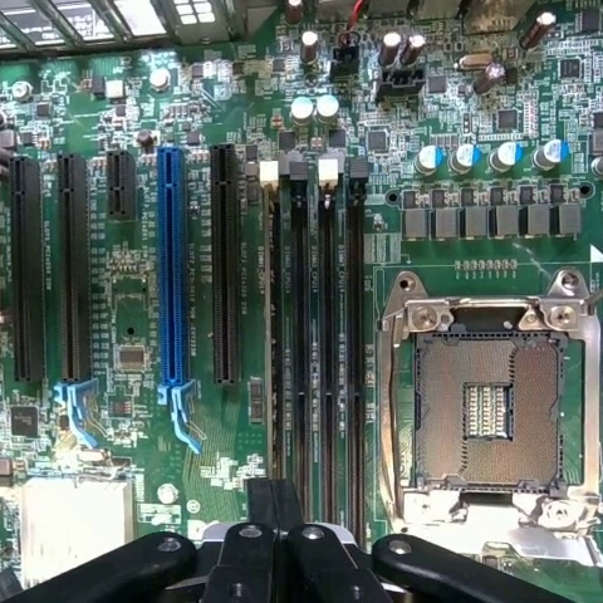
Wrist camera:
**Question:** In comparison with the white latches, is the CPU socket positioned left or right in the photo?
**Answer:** Right

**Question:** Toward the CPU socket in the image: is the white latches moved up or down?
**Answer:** Down

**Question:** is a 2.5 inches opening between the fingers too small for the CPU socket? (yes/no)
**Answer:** No

